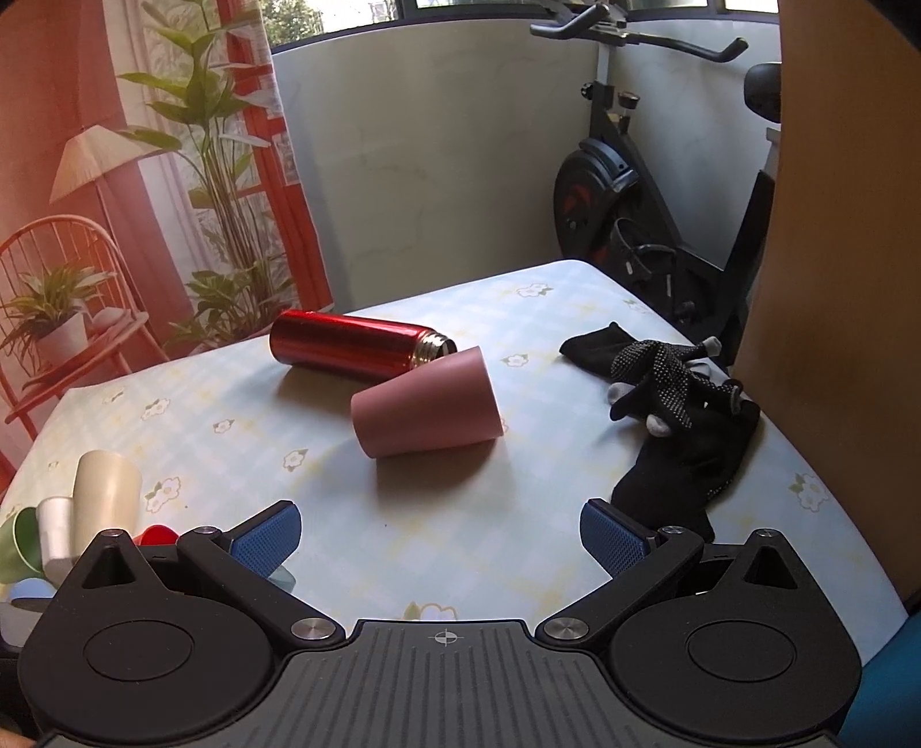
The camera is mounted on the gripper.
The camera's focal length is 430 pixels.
Question: If a box is put right beside the pink cup on its right-hand side in the picture, is it horizontally closer to the glove than the pink cup is?
Answer: yes

Question: Someone faces the lens and wants the glove. Starting from the red bottle located at (360, 346), which way should they reach, their left or right?
Answer: left

